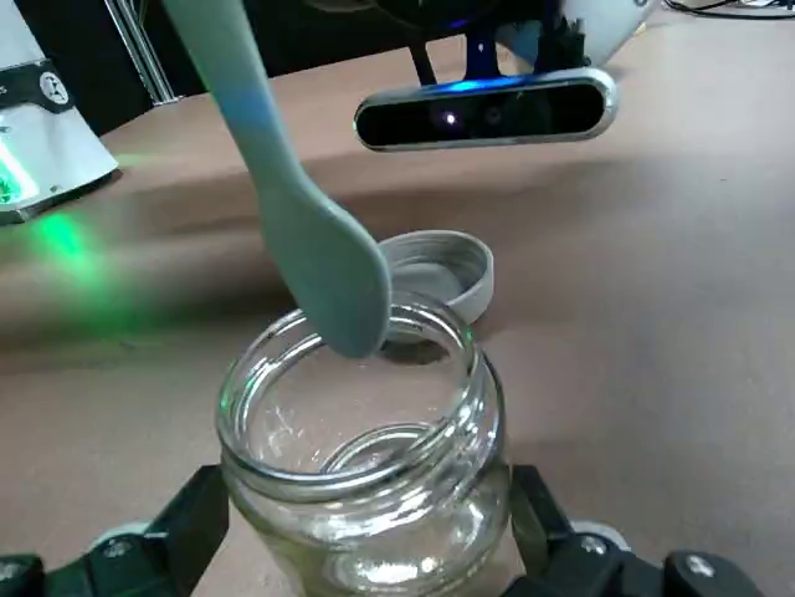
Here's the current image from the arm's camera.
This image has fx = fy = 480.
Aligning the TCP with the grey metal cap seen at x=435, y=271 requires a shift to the right.
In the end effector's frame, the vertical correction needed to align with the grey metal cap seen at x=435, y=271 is 0.056m up.
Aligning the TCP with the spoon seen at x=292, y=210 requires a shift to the left.
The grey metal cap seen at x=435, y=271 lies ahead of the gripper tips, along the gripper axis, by 0.134m.
